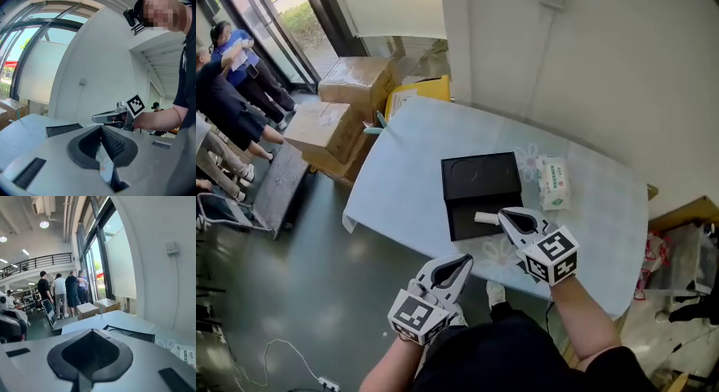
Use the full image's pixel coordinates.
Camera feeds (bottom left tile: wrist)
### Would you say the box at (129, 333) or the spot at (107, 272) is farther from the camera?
the spot at (107, 272)

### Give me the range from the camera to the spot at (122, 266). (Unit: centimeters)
123.0cm

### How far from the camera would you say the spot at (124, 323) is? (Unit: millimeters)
502mm

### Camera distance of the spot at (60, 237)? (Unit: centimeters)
379.4cm

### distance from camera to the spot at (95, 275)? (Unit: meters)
2.369m

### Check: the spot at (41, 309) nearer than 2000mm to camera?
no

